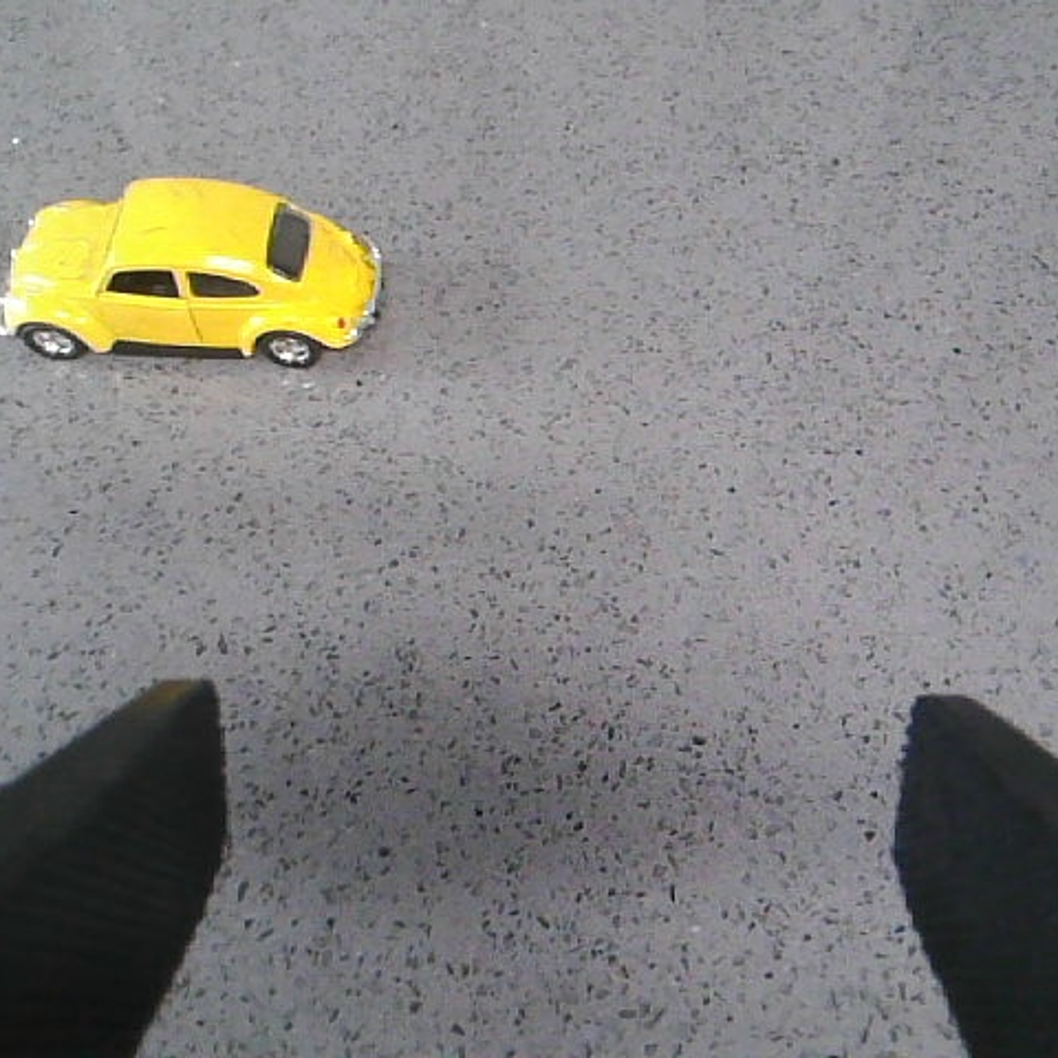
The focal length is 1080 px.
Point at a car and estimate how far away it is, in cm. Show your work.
Pixel: (188, 265)
Endpoints: (11, 264), (381, 278)
Apparent size = √((381 − 11)² + (278 − 264)²) = 370 px
True size ≈ 10.6 cm
Distance = focal length × true size / apparent size = 1080 × 10.6 / 370 = 30.9 cm
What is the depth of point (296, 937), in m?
0.248
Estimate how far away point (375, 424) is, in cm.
32.1
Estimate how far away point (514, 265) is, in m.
0.354
